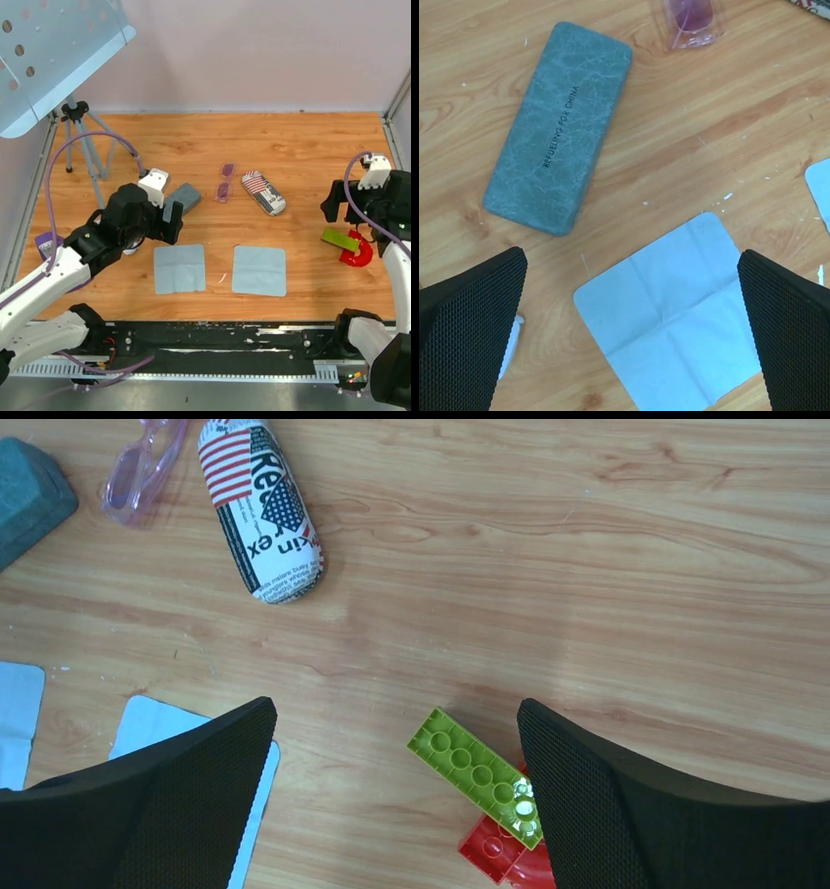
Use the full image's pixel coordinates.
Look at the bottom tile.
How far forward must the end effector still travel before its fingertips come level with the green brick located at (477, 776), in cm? Still 2.7 cm.
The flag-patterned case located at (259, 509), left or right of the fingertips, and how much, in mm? I'd say 99 mm left.
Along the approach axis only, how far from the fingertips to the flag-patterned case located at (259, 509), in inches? Estimated 7.1 in.
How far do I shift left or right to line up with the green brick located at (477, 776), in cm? 4.6 cm right to line up with the green brick located at (477, 776).
